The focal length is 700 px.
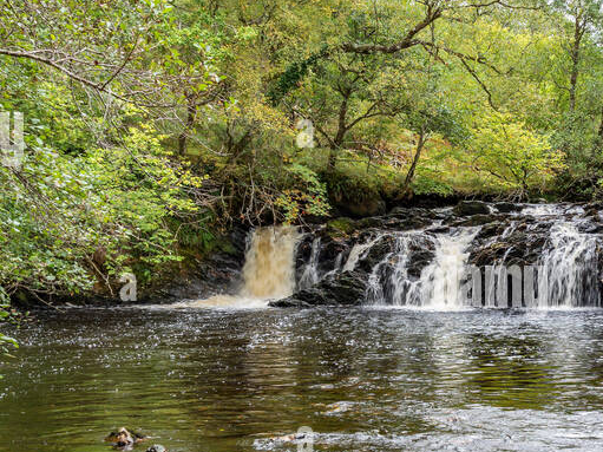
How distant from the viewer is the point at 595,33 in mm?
31542

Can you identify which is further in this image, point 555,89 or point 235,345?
point 555,89

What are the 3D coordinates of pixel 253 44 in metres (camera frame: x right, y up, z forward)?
(-1.26, 5.85, 25.86)

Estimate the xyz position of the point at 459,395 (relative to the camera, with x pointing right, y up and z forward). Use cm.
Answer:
(276, -299, 1193)

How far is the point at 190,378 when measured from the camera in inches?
580

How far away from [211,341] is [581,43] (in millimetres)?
23239

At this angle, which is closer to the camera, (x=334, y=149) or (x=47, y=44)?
(x=47, y=44)

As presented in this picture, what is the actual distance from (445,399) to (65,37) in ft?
24.9

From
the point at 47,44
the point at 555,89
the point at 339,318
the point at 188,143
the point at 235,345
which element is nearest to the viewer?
the point at 47,44

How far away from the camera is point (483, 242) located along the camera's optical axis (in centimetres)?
2586

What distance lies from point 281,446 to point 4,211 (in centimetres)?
428

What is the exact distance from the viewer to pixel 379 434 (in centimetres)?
998

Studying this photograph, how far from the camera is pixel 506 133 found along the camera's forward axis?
30100 mm

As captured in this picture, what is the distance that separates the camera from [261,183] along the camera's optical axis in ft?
94.9

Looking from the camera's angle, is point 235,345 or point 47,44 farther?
point 235,345

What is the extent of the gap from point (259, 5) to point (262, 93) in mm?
3020

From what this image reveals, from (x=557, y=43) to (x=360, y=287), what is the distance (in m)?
17.0

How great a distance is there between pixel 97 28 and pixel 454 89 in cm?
2636

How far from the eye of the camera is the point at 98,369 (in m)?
16.0

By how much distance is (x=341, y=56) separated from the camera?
27.0m

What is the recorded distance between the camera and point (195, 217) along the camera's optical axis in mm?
29435

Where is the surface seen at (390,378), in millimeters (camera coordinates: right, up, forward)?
(1770, -3058, 13929)

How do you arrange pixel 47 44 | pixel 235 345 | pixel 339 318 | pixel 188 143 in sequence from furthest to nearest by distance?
pixel 188 143
pixel 339 318
pixel 235 345
pixel 47 44
